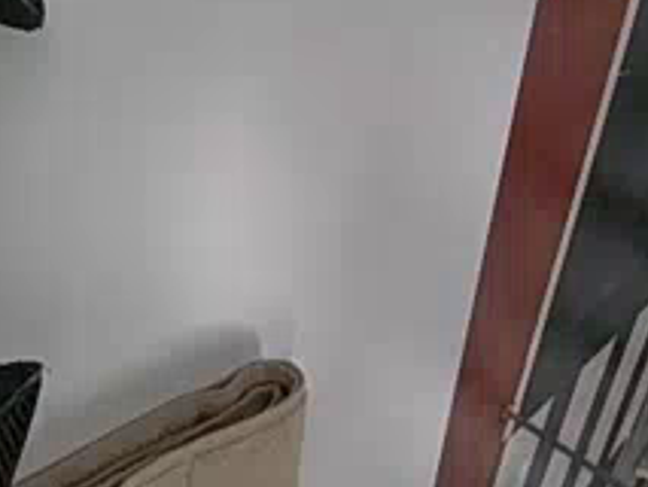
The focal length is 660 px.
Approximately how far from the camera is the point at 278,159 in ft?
1.028

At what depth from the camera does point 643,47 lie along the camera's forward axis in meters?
2.847

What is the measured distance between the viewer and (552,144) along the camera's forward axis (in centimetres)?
258.9

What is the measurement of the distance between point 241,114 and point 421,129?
14.0 centimetres

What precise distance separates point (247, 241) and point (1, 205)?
0.125 m

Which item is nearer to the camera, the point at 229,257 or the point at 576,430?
the point at 229,257

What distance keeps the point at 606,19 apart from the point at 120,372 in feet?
8.654

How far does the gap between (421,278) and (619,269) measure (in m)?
3.954

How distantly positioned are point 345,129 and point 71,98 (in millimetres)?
151

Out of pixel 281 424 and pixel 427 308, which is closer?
pixel 281 424

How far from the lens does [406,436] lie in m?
0.559

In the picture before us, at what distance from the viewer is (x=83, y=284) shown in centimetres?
26.4

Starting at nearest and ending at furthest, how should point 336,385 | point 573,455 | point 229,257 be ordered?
point 229,257, point 336,385, point 573,455

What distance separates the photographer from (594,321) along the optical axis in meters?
4.048

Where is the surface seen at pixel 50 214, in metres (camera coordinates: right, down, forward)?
(-0.101, -0.011, 0.240)

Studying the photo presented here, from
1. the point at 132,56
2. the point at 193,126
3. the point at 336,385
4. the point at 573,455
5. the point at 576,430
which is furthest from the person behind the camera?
the point at 576,430

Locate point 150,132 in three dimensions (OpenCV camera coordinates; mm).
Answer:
(-68, -44, 255)

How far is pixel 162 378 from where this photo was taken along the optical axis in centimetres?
32.1

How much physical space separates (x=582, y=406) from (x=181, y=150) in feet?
15.910

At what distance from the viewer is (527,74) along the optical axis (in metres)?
2.212

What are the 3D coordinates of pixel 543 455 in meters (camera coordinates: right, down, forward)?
(1.413, 1.363, 4.407)

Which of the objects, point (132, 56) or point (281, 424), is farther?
point (281, 424)

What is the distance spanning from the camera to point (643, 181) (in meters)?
3.645
